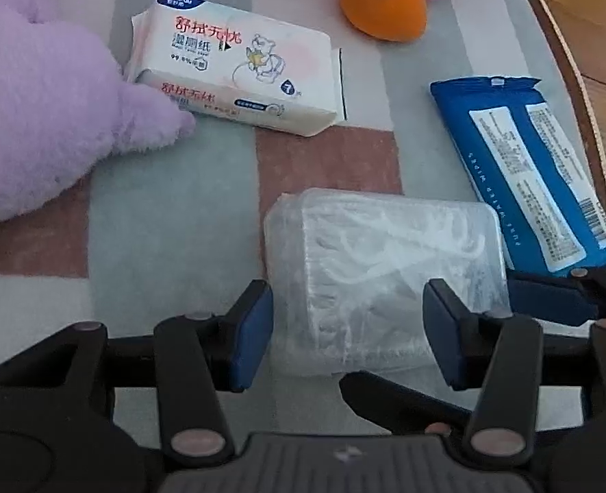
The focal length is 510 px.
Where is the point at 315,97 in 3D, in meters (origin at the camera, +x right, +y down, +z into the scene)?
(0.004, -0.058, 0.195)

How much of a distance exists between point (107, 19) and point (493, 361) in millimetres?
191

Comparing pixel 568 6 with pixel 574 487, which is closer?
pixel 574 487

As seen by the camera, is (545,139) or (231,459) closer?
(231,459)

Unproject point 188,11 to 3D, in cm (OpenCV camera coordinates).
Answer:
(-4.5, -8.8, 17.9)

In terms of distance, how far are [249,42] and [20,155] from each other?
0.100m

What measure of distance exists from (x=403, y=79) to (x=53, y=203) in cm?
17.6

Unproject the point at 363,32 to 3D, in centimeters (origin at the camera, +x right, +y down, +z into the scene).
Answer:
(3.0, -10.8, 24.3)

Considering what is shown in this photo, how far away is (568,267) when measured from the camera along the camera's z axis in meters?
0.220

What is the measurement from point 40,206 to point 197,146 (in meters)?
0.067

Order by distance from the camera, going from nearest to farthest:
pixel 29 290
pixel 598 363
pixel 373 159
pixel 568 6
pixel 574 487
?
pixel 574 487 < pixel 598 363 < pixel 29 290 < pixel 373 159 < pixel 568 6

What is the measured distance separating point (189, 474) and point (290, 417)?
125mm

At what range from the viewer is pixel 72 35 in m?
0.147

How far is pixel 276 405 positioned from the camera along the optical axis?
0.585ft

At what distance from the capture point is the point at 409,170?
0.232 meters

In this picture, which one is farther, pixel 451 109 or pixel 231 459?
pixel 451 109

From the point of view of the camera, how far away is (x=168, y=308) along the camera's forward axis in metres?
0.172

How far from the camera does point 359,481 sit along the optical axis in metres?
0.057

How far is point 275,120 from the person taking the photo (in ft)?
0.644

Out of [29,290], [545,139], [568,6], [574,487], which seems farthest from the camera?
[568,6]

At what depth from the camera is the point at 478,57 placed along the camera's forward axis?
10.94 inches

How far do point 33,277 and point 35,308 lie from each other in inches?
0.40

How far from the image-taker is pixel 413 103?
0.244 m
